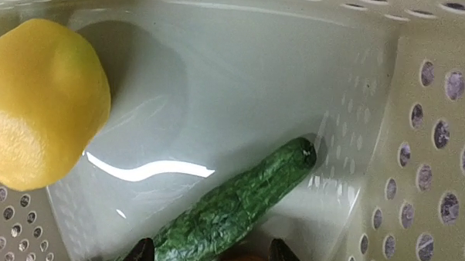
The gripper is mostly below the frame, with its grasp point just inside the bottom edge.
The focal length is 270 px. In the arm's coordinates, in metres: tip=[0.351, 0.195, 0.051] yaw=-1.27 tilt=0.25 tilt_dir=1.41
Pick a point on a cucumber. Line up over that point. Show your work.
Cucumber: at (225, 214)
Going straight down, the gripper lands at: (218, 232)
Error right in the image ≈ 0.003 m
Error up in the image ≈ 0.009 m
Image right, in the arm's axes = (cos(yaw), sin(yaw)) = (cos(-1.27), sin(-1.27)) = (0.296, -0.955)
Image up, in the arm's axes = (-sin(yaw), cos(yaw)) = (0.955, 0.296)
Move = error right · image right + error up · image up = 0.003 · (0.296, -0.955) + 0.009 · (0.955, 0.296) = (0.009, 0.000) m
Goal = tip + move = (0.351, 0.195) + (0.009, 0.000) = (0.360, 0.195) m
Distance to move = √(0.009² + 0.000²) = 0.009 m
Lined up to begin with (within 0.02 m)? 0.009 < 0.02, so yes
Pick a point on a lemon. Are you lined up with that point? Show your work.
Lemon: at (42, 99)
Going straight down, the gripper lands at: (218, 232)
Error right in the image ≈ -0.052 m
Error up in the image ≈ 0.062 m
Image right, in the arm's axes = (cos(yaw), sin(yaw)) = (cos(-1.27), sin(-1.27)) = (0.296, -0.955)
Image up, in the arm's axes = (-sin(yaw), cos(yaw)) = (0.955, 0.296)
Move = error right · image right + error up · image up = -0.052 · (0.296, -0.955) + 0.062 · (0.955, 0.296) = (0.044, 0.068) m
Goal = tip + move = (0.351, 0.195) + (0.044, 0.068) = (0.395, 0.263) m
Distance to move = √(0.044² + 0.068²) = 0.081 m
Lined up (within 0.02 m)? 0.081 ≥ 0.02, so no
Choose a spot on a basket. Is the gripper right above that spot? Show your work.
Basket: at (323, 36)
Going straight down, the gripper lands at: (218, 232)
Error right in the image ≈ 0.036 m
Error up in the image ≈ 0.079 m
Image right, in the arm's axes = (cos(yaw), sin(yaw)) = (cos(-1.27), sin(-1.27)) = (0.296, -0.955)
Image up, in the arm's axes = (-sin(yaw), cos(yaw)) = (0.955, 0.296)
Move = error right · image right + error up · image up = 0.036 · (0.296, -0.955) + 0.079 · (0.955, 0.296) = (0.086, -0.011) m
Goal = tip + move = (0.351, 0.195) + (0.086, -0.011) = (0.437, 0.184) m
Distance to move = √(0.086² + (-0.011)²) = 0.087 m
Lined up (within 0.02 m)? 0.087 ≥ 0.02, so no
